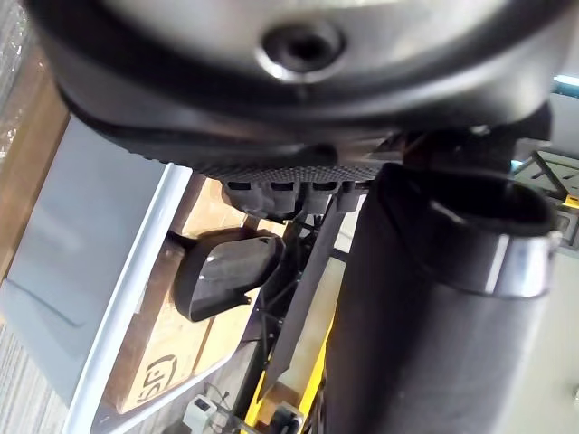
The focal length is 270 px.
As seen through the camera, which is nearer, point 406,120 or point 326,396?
point 406,120

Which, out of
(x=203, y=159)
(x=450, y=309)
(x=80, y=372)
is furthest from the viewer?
(x=80, y=372)

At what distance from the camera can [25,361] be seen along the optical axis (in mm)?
744

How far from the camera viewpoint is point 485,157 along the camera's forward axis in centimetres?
4.7

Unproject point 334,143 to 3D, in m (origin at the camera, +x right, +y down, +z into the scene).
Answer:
(0.006, -0.018, 0.054)

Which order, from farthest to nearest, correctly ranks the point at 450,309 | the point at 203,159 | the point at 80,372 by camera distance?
the point at 80,372
the point at 203,159
the point at 450,309

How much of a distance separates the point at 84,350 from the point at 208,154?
0.50 meters

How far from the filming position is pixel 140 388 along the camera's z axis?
43.7 centimetres

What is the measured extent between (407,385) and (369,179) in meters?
0.06

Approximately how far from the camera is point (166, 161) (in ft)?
0.24

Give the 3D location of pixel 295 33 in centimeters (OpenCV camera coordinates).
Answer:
(-0.1, -2.9, 3.9)

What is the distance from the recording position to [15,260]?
0.52 meters

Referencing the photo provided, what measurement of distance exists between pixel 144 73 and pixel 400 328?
2.31 inches

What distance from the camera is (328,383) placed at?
0.07m

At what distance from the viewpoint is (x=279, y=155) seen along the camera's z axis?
6.1cm

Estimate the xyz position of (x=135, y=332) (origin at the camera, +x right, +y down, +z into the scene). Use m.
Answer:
(-0.265, 0.159, 0.427)

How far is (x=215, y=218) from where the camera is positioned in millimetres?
440

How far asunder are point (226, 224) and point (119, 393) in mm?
315

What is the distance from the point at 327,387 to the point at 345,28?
0.07 metres

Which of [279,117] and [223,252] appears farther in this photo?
[223,252]

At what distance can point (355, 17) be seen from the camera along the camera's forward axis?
0.121 feet

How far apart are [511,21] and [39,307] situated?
0.69m

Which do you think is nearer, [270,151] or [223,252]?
[270,151]
